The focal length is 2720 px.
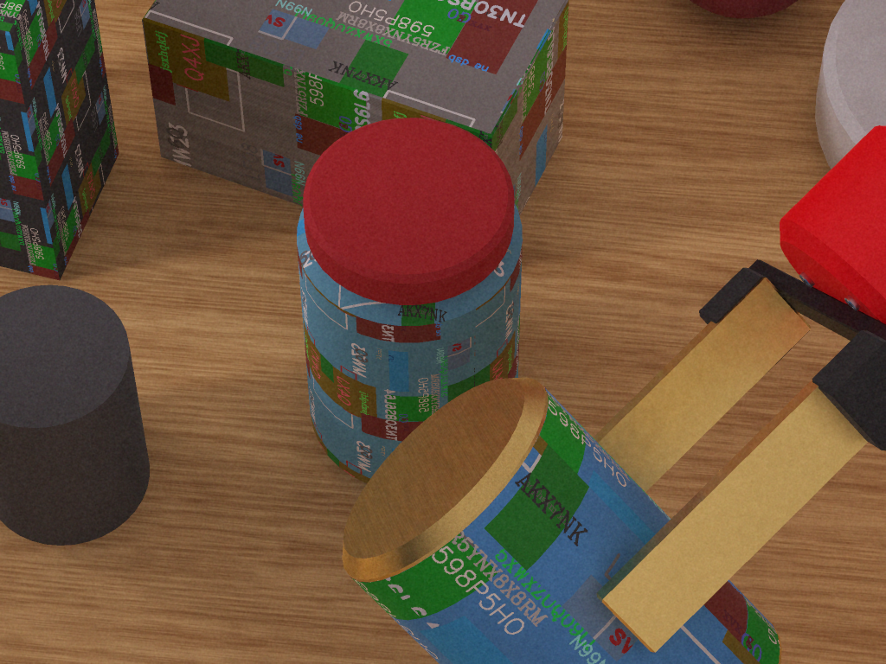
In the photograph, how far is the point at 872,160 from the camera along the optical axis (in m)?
0.75

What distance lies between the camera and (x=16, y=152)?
0.91 metres

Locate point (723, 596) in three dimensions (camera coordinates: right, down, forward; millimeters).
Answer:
(77, 73, 752)

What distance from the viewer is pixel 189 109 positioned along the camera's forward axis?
97.1 cm

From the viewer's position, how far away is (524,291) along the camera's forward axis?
967 millimetres

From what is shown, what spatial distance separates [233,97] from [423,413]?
0.496 ft

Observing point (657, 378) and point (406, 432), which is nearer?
point (657, 378)

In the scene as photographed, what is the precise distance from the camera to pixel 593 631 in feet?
2.38

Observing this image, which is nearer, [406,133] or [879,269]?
[879,269]

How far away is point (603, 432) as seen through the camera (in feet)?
2.61

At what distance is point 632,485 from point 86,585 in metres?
0.23

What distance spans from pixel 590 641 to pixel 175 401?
0.26m

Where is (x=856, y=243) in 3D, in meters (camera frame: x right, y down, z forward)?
(0.111, -0.024, 0.735)

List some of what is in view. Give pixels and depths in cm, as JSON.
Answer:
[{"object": "jar", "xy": [404, 282], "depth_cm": 82.0}]

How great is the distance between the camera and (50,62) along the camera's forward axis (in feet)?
2.97

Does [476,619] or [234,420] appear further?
[234,420]

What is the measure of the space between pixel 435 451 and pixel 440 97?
0.20 m

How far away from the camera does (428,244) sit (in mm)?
827
